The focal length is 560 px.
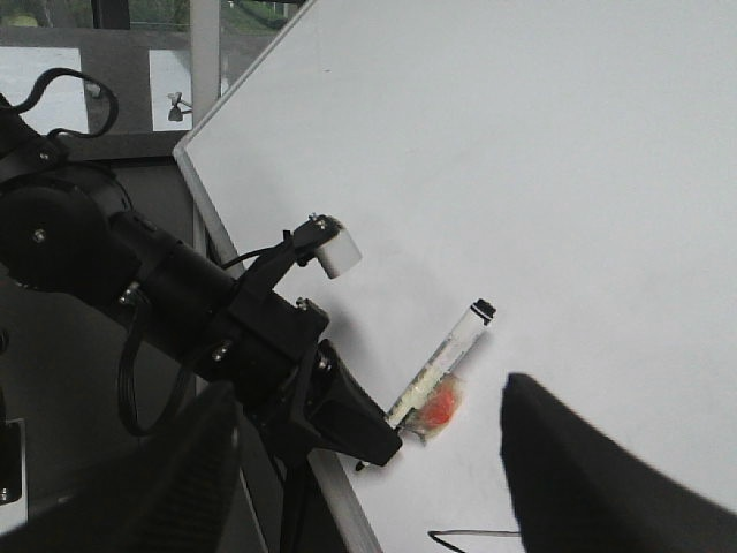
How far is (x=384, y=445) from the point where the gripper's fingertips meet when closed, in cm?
23.9

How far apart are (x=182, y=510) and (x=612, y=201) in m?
0.34

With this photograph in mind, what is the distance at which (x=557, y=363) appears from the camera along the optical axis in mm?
334

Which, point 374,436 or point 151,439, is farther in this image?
point 374,436

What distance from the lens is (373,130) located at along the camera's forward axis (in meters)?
0.55

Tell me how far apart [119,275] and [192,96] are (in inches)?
22.22

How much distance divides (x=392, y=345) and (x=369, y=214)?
0.438ft

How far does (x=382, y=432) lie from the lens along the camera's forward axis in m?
0.34

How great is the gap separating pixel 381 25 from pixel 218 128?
0.27 metres

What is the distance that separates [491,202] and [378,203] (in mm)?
113

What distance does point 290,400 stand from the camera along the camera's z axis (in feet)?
0.95

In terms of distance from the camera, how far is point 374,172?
51.9cm

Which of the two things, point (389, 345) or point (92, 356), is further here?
point (92, 356)

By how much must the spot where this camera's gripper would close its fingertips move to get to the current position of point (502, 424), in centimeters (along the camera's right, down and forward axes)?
(2.5, 0.0, -0.4)

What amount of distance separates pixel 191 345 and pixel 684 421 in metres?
0.26

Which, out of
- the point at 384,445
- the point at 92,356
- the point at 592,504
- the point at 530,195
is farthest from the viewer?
the point at 92,356

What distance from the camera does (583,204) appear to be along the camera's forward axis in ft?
1.22

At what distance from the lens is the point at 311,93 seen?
0.65 meters

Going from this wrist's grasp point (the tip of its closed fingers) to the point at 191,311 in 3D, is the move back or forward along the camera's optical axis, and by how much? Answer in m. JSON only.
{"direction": "forward", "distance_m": 0.178}

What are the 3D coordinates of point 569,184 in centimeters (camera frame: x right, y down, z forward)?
(13.4, -5.4, 38.5)

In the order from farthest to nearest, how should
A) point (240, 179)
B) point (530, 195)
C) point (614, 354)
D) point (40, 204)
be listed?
point (240, 179)
point (530, 195)
point (614, 354)
point (40, 204)

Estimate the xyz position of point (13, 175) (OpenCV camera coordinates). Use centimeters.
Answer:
(-16.8, -4.1, 26.6)

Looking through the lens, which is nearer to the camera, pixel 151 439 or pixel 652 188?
pixel 151 439

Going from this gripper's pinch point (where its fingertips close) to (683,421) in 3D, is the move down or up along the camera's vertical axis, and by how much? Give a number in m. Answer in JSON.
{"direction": "down", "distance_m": 0.046}

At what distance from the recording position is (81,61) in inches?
42.65

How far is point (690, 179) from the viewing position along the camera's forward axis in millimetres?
337

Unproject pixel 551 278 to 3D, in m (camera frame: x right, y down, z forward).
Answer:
(0.114, 0.009, 0.362)
